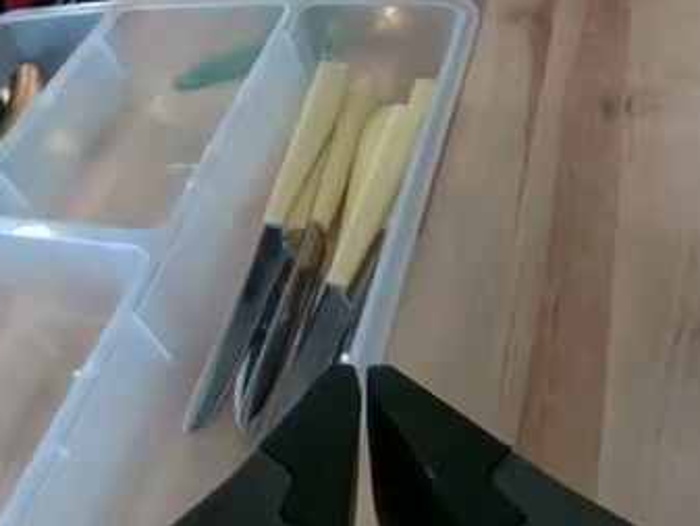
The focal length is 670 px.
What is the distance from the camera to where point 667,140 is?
0.348 metres

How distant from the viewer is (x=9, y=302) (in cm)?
33.6

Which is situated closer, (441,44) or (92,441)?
(92,441)

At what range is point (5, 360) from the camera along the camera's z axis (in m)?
0.325

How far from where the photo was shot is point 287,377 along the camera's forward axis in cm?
28.7

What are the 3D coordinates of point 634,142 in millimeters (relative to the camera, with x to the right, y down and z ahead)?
(143, -61, 351)

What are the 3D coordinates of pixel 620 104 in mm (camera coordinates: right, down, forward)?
(144, -84, 371)

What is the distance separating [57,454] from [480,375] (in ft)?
0.544

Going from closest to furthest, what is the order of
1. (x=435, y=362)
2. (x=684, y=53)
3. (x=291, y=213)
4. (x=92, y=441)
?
1. (x=92, y=441)
2. (x=435, y=362)
3. (x=291, y=213)
4. (x=684, y=53)

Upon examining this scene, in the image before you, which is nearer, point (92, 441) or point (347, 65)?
point (92, 441)

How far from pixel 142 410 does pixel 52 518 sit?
0.056m

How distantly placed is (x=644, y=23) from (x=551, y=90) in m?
0.080

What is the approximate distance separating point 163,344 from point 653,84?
0.293 meters

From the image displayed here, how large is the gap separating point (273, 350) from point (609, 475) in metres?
0.141

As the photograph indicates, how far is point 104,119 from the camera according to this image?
0.418 meters

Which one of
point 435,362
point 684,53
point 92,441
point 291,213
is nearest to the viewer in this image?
point 92,441

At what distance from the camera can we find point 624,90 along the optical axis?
378 mm

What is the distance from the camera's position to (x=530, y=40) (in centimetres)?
42.1

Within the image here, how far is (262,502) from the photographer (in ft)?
0.202

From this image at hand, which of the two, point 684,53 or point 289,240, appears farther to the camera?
point 684,53

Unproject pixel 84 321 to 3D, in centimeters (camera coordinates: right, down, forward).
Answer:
(-13.3, 2.9, 32.8)

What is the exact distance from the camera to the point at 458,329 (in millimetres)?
297

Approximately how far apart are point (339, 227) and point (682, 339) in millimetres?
156
